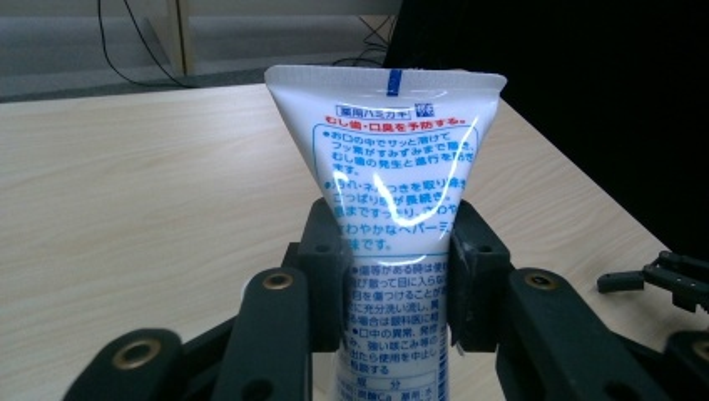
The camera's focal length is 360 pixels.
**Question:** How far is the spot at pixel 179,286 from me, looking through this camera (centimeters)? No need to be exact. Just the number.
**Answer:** 28

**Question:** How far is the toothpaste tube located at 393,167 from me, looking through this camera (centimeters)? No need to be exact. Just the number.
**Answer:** 8

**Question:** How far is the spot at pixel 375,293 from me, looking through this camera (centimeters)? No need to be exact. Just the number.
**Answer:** 8

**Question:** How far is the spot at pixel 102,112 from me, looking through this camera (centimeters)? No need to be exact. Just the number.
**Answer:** 37

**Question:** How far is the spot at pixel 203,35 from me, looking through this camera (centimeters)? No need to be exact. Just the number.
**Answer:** 145

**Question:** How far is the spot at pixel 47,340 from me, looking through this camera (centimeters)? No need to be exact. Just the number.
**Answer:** 23

